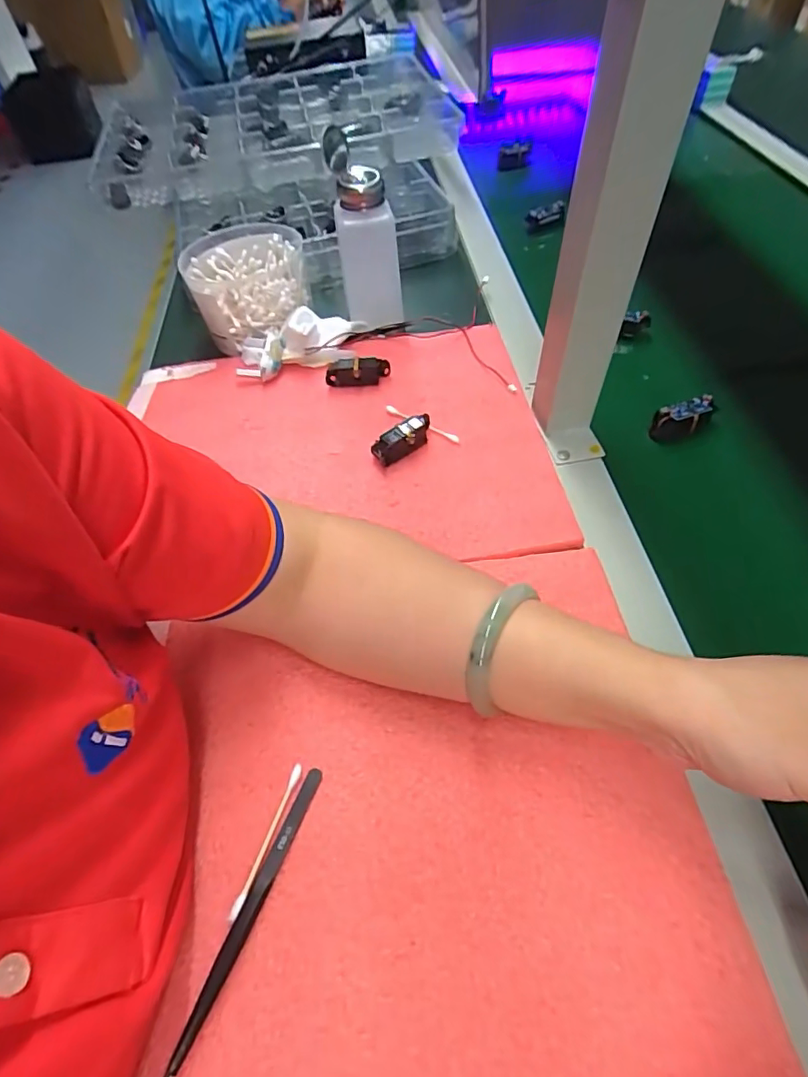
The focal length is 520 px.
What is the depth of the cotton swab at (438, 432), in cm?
43.7
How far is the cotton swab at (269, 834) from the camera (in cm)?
26.6
